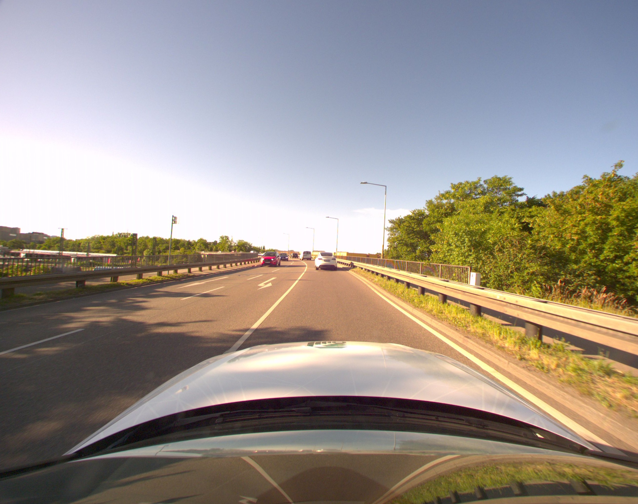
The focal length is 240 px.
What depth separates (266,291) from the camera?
9.68m

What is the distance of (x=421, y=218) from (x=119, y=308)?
2178 cm

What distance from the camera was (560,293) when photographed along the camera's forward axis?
8252 mm

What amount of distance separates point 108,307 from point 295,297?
5320mm

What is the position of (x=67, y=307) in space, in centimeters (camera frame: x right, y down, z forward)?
(-706, 155, 659)

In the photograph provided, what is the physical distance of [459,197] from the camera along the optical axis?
22856 mm

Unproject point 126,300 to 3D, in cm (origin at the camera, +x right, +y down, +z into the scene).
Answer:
(-620, 157, 752)

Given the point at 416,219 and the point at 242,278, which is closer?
the point at 242,278

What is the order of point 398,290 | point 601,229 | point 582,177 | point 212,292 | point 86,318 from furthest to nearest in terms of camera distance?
point 582,177
point 601,229
point 212,292
point 398,290
point 86,318

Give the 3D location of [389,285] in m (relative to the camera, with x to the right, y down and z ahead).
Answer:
(2.66, 1.39, 9.56)

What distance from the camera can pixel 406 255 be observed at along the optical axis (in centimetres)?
2109

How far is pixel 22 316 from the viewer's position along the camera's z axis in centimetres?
576

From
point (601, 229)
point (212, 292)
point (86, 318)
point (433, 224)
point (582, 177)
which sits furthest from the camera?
point (433, 224)

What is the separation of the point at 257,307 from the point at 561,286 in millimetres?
9875

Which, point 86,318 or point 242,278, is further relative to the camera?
point 242,278

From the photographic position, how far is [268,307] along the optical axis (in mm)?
6831

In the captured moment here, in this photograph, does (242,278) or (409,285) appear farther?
(242,278)

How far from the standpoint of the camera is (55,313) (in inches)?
235

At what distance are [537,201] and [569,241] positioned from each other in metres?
13.5

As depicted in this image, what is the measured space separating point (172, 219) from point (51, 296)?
6.91 m

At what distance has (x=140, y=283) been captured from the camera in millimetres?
10922

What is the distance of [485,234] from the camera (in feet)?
33.5

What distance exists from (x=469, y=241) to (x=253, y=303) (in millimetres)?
8694
